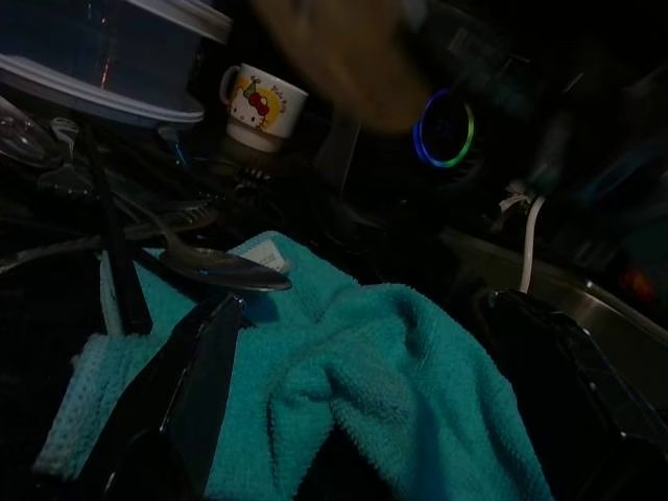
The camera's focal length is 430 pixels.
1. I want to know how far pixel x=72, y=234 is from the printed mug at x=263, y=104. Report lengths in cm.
33.9
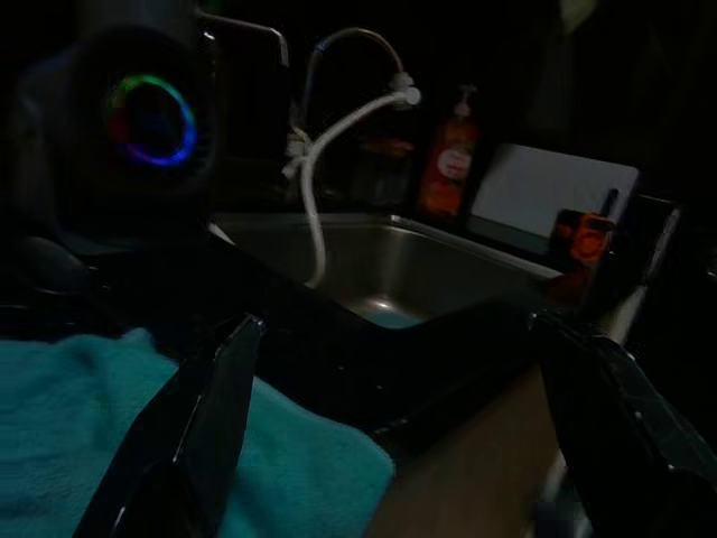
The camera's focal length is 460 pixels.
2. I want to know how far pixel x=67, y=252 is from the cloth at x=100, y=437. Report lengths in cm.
24.8
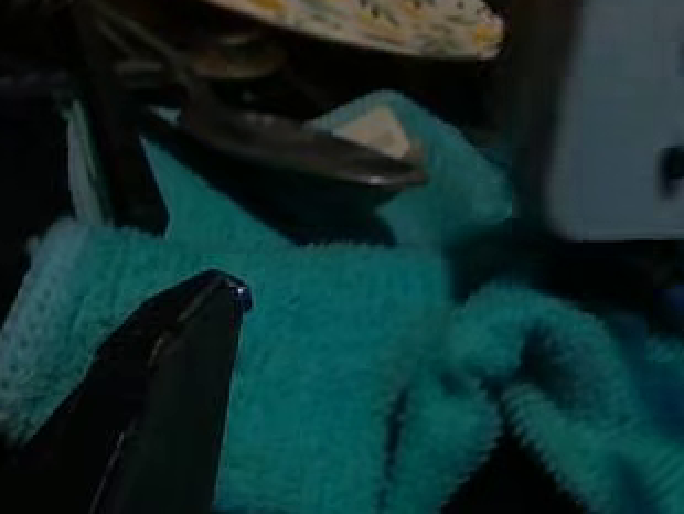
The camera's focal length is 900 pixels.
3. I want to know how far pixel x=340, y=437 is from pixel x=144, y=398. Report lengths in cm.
7.5
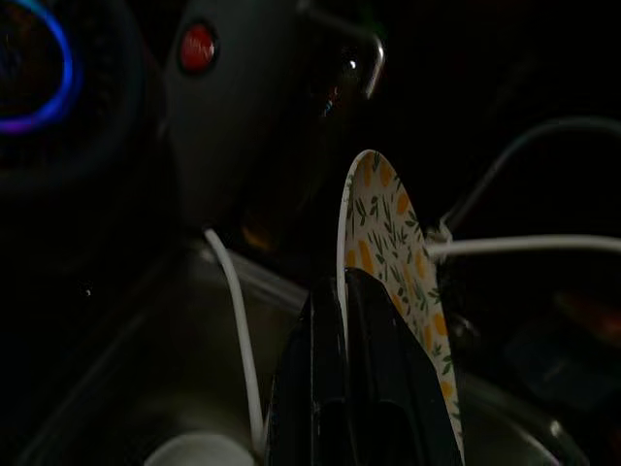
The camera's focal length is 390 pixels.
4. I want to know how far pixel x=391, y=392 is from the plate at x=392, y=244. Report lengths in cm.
13.5
